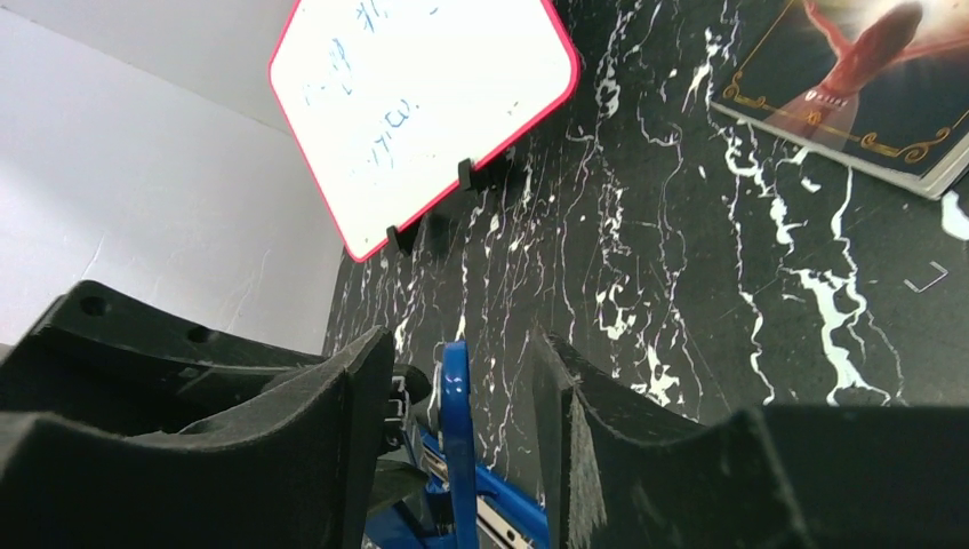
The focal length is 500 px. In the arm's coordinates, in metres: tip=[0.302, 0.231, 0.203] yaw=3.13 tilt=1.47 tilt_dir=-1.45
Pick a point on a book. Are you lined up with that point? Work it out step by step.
Book: at (849, 80)
Spot straight below the gripper: (465, 339)
Gap right in the picture: about 0.097 m
Gap up in the picture: about 0.154 m
Picture right, in the arm's axes = (cos(yaw), sin(yaw)) = (cos(3.13), sin(3.13)) = (-1.000, 0.012)
Picture up, in the arm's axes = (-sin(yaw), cos(yaw)) = (-0.012, -1.000)
Move = gap right * picture right + gap up * picture up = 0.097 * (-1.000, 0.012) + 0.154 * (-0.012, -1.000) = (-0.099, -0.153) m
Target = tip + move = (0.302, 0.231) + (-0.099, -0.153) = (0.203, 0.078) m
Distance to move = sqrt((-0.099)^2 + (-0.153)^2) = 0.182 m
Lined up (within 0.02 m)? 0.182 >= 0.02, so no
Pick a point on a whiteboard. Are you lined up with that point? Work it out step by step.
Whiteboard: at (415, 82)
Spot straight below the gripper: (465, 339)
Gap right in the picture: about -0.182 m
Gap up in the picture: about 0.356 m
Picture right, in the arm's axes = (cos(yaw), sin(yaw)) = (cos(3.13), sin(3.13)) = (-1.000, 0.012)
Picture up, in the arm's axes = (-sin(yaw), cos(yaw)) = (-0.012, -1.000)
Move = gap right * picture right + gap up * picture up = -0.182 * (-1.000, 0.012) + 0.356 * (-0.012, -1.000) = (0.178, -0.358) m
Target = tip + move = (0.302, 0.231) + (0.178, -0.358) = (0.480, -0.127) m
Distance to move = sqrt(0.178^2 + (-0.358)^2) = 0.400 m
Lined up (within 0.02 m)? 0.400 >= 0.02, so no
